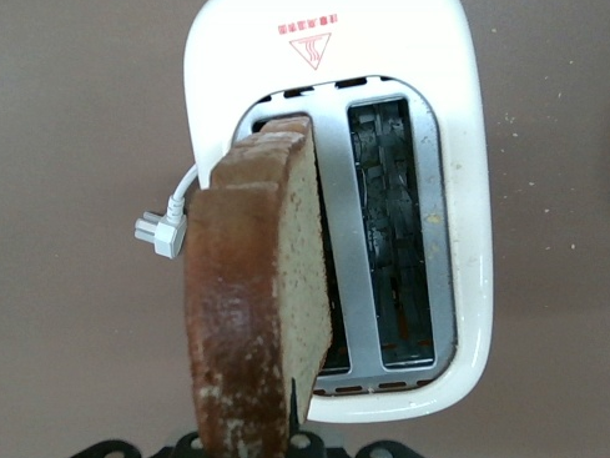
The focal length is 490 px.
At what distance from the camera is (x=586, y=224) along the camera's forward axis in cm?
36.8

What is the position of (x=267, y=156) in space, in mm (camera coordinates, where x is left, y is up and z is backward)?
(10, 20, -131)

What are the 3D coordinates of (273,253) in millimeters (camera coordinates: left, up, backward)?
(7, -5, -101)

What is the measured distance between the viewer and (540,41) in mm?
331

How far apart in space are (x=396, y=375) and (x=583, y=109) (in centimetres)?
24.0

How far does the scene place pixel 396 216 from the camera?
8.74 inches

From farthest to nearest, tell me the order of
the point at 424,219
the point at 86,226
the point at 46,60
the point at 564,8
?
the point at 86,226 > the point at 46,60 > the point at 564,8 > the point at 424,219

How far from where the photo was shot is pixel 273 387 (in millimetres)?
98

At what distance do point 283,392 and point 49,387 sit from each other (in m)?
0.453

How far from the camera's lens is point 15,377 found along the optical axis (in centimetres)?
46.3

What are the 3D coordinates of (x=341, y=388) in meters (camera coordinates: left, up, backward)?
(-0.018, -0.081, -0.248)

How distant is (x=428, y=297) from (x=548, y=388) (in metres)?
0.258

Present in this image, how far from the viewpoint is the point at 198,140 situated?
0.212 metres

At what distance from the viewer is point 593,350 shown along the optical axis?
400mm

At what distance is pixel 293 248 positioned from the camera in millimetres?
124

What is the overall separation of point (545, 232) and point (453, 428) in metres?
0.194

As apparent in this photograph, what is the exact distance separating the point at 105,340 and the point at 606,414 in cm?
44.5

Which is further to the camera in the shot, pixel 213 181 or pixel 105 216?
pixel 105 216

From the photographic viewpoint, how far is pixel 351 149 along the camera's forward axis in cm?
21.0

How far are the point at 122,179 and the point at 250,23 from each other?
239mm

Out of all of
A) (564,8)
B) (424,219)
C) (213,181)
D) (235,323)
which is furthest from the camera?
(564,8)

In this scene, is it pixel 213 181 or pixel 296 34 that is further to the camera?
pixel 296 34
